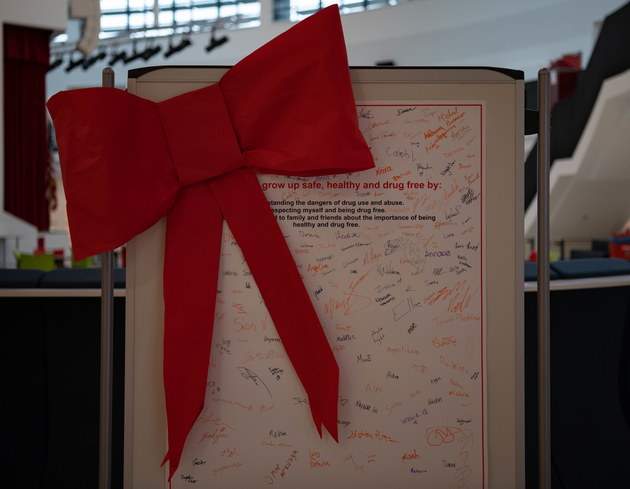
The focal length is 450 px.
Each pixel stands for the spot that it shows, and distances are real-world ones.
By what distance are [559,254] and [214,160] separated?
26.2 ft

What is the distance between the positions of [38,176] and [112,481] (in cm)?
687

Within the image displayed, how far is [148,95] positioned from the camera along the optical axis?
1453 millimetres

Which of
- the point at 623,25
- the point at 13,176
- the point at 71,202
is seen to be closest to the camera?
the point at 71,202

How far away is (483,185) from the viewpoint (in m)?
1.49

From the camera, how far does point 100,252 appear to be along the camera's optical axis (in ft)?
4.48

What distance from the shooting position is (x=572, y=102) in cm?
714

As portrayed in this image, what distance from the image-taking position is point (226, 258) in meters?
1.46

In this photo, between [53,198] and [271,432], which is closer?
[271,432]

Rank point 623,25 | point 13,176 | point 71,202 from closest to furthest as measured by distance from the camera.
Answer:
point 71,202 < point 623,25 < point 13,176

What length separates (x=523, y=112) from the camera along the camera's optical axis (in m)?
1.49

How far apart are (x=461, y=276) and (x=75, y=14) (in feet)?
24.8

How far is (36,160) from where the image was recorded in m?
7.48

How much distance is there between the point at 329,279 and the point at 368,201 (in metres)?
0.29

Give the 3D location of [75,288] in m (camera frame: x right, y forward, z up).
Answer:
(-1.14, 2.13, -0.21)

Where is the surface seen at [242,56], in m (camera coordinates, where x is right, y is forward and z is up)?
(-1.92, 11.80, 4.97)

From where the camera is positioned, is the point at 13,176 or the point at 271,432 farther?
the point at 13,176

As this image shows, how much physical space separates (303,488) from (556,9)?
11.1 m

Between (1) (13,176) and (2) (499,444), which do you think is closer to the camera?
(2) (499,444)

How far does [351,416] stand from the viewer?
1476mm

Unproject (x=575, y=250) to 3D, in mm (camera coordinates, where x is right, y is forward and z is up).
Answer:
(3967, 6824, -99)

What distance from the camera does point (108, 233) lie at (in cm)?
135

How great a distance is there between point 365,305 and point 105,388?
0.90 metres
